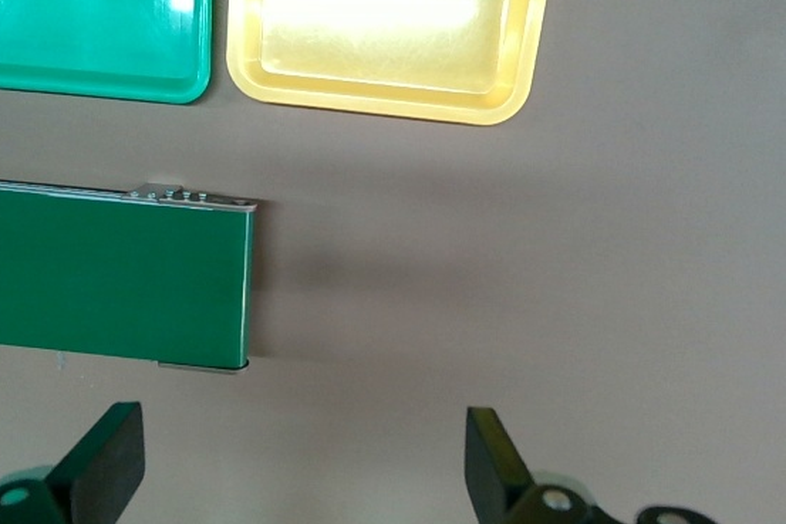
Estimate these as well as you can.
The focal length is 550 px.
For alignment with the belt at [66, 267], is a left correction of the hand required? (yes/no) yes
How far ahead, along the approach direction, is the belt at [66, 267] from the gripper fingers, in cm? 32.6 cm
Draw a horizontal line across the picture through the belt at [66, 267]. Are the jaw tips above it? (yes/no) no
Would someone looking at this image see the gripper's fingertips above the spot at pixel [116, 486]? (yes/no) yes
